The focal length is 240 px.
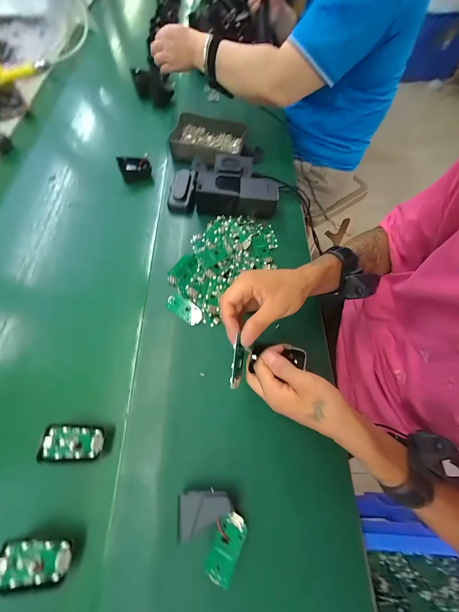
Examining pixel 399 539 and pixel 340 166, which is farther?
pixel 340 166

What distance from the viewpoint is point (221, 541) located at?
0.873 feet

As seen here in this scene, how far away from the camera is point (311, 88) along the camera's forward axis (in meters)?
0.518

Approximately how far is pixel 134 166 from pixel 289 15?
67.7 centimetres

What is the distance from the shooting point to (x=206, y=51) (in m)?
0.514

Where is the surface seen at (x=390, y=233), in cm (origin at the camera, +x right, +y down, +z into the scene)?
(24.8, -11.2, 36.3)

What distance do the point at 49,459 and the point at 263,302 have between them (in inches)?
12.54

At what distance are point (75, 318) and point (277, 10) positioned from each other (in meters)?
1.011

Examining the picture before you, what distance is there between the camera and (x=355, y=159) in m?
0.689

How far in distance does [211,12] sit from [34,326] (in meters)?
1.129

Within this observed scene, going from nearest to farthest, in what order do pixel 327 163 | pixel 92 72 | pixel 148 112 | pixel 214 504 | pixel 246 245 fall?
pixel 214 504 < pixel 246 245 < pixel 327 163 < pixel 92 72 < pixel 148 112

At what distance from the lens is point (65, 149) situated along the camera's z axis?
4.304 feet

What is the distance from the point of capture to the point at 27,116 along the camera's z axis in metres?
0.624

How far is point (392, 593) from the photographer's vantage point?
0.428 meters

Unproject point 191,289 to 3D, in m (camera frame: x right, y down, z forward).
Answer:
(-0.061, -0.026, 0.382)

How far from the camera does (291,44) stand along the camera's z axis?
18.55 inches

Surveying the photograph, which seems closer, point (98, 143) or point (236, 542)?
point (236, 542)

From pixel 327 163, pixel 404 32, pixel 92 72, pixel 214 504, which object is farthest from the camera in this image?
pixel 92 72

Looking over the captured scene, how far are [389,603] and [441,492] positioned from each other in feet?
1.199

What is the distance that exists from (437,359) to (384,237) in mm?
193

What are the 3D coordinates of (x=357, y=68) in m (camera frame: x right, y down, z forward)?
(0.295, -0.547, 0.540)

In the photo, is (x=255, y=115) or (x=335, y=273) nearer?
(x=335, y=273)

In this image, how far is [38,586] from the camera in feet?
0.799
